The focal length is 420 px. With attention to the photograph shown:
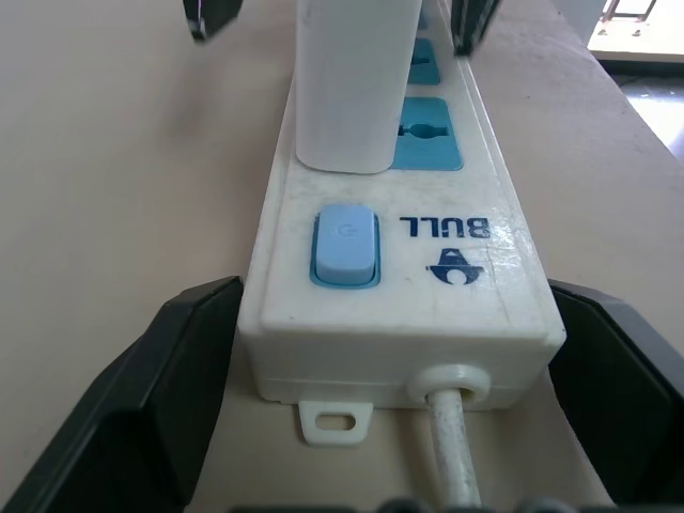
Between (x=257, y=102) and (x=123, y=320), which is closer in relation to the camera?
(x=123, y=320)

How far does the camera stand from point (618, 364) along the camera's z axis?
7.0 centimetres

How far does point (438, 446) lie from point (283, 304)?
0.124 feet

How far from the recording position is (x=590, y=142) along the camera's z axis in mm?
168

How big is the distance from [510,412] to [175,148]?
0.469 feet

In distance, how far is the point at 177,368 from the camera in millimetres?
65

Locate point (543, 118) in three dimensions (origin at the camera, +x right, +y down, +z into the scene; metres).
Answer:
(0.086, -0.060, 0.180)

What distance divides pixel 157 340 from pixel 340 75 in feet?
0.193

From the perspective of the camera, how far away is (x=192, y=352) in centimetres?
7.2

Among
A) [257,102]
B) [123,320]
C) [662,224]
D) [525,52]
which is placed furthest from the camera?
[525,52]

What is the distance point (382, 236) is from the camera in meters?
0.085

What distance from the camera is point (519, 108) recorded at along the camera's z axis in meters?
0.184

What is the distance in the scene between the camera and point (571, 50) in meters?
0.221

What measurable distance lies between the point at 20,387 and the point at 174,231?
0.057 m

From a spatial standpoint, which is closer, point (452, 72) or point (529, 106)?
point (452, 72)

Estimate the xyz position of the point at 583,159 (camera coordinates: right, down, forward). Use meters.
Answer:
(0.093, -0.038, 0.161)

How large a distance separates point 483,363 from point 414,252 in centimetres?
2.4

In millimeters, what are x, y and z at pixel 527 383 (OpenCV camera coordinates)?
(36, 24, 81)

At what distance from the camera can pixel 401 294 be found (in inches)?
2.96

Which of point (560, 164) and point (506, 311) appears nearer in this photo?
point (506, 311)

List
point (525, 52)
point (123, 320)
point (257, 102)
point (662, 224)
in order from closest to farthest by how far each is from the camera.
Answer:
1. point (123, 320)
2. point (662, 224)
3. point (257, 102)
4. point (525, 52)

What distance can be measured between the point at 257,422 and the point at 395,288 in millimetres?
47

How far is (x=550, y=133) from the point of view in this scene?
0.566 feet
